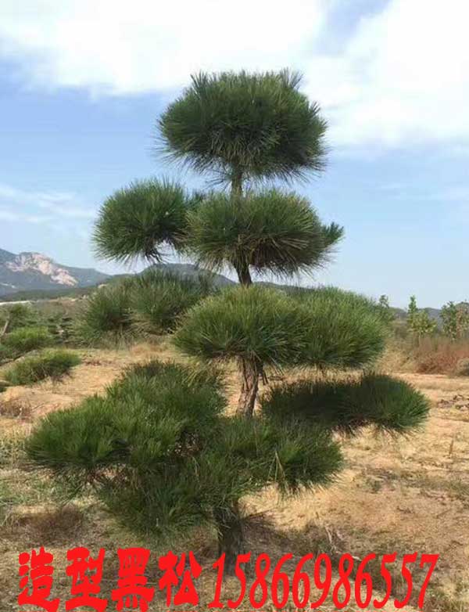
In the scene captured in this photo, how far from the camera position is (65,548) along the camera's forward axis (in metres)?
3.63

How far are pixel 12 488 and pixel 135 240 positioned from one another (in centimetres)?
266

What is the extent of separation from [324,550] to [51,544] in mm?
1850

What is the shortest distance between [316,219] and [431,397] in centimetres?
780

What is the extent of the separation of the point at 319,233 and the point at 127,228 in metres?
1.13

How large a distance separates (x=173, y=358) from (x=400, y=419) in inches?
50.5

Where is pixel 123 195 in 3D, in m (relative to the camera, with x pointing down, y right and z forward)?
(-0.67, -0.67, 3.39)

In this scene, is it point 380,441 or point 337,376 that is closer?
point 337,376

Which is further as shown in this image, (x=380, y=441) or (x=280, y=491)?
(x=380, y=441)

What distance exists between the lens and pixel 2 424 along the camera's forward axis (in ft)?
22.9

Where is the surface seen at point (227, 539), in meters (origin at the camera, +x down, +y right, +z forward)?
(1.33, -0.04, 3.21)

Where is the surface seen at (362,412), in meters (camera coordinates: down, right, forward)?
(0.60, 0.72, 3.17)

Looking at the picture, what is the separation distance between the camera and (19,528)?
3.92 meters

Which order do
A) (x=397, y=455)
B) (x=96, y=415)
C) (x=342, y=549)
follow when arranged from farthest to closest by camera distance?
(x=397, y=455) → (x=342, y=549) → (x=96, y=415)

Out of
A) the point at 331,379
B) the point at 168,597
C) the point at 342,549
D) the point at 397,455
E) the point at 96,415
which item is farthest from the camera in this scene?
the point at 397,455

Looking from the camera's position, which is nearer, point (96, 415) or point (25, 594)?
point (96, 415)

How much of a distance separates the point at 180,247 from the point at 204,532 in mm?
1943

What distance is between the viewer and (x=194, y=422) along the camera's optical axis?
2.68 m

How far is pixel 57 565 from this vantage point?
131 inches

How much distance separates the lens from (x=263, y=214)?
2.95 meters

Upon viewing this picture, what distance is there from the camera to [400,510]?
4633mm

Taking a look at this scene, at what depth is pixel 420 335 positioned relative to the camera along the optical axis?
53.5 feet

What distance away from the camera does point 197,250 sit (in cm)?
319
